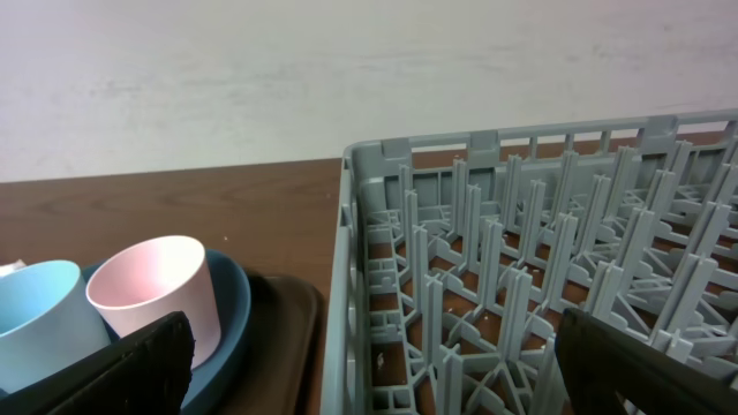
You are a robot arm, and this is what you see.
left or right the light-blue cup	left
